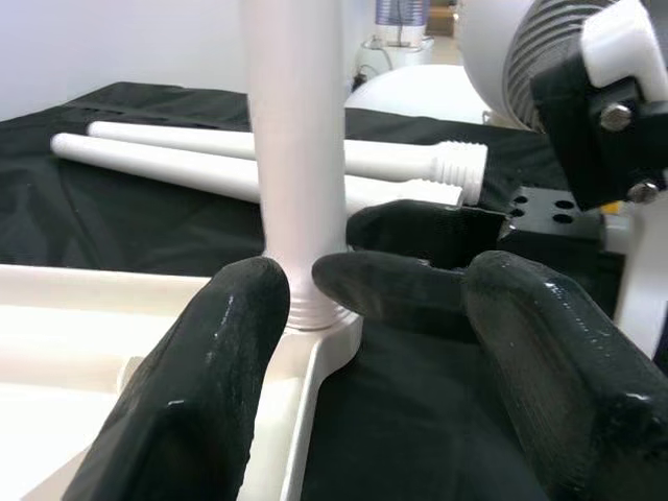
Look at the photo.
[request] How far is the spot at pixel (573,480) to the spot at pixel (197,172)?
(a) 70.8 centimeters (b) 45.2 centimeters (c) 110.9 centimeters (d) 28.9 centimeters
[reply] (d) 28.9 centimeters
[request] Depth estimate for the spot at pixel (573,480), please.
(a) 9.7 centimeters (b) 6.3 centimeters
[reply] (b) 6.3 centimeters
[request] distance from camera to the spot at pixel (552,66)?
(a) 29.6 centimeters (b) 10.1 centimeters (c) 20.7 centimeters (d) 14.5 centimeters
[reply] (b) 10.1 centimeters
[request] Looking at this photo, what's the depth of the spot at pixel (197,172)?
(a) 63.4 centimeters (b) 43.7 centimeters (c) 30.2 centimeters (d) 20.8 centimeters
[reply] (c) 30.2 centimeters
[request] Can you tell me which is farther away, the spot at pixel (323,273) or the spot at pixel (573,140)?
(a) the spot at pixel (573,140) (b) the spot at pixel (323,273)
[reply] (b) the spot at pixel (323,273)
